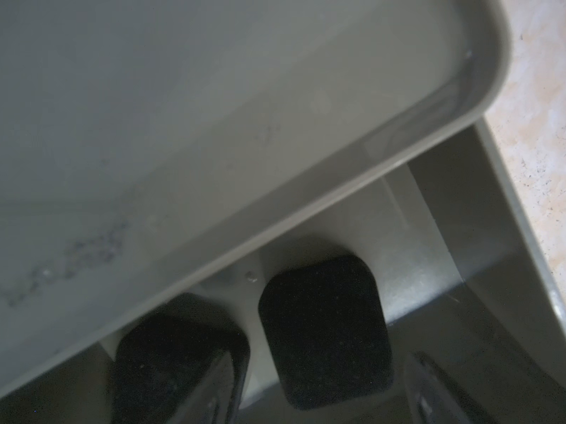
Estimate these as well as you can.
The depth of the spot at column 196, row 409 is 7.0 cm.
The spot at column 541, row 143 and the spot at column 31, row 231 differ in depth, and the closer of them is the spot at column 31, row 231.
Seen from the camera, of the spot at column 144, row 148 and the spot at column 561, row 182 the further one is the spot at column 561, row 182.
